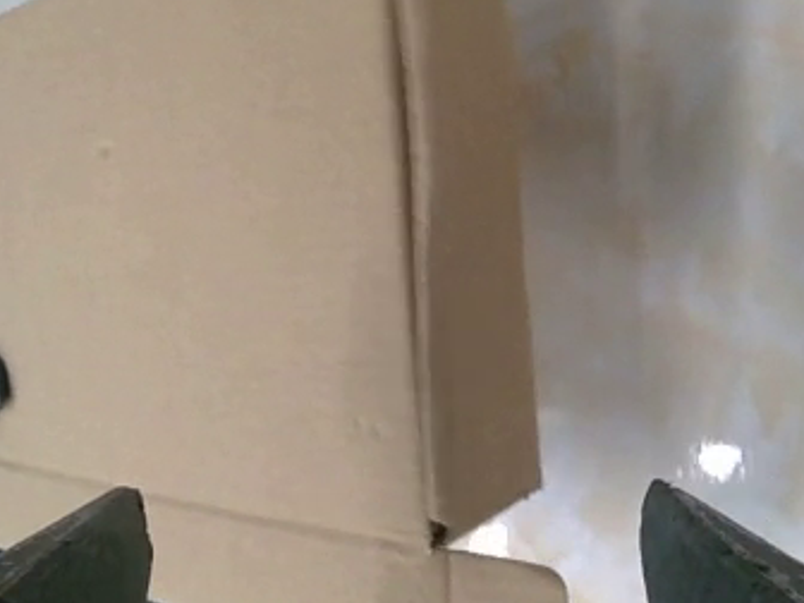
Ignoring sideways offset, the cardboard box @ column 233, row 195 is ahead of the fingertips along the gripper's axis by 79 millimeters.
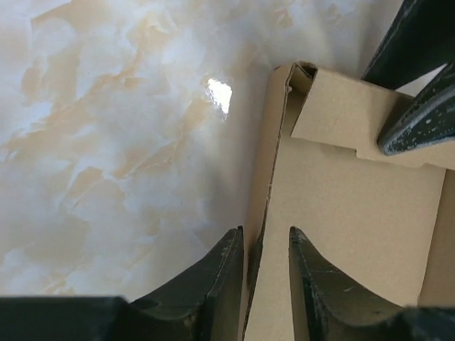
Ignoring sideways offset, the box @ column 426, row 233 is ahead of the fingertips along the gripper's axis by 44 millimeters.
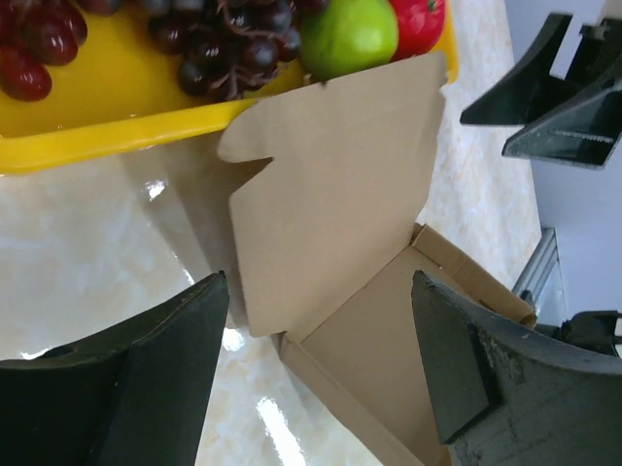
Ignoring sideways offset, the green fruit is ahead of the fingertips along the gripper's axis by 182 millimeters.
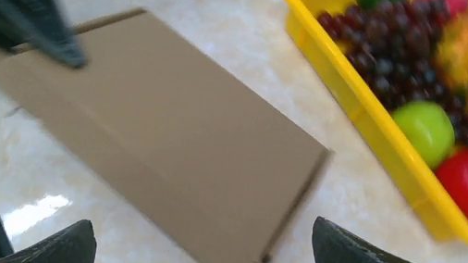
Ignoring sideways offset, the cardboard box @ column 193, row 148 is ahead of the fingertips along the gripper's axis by 82 millimeters.
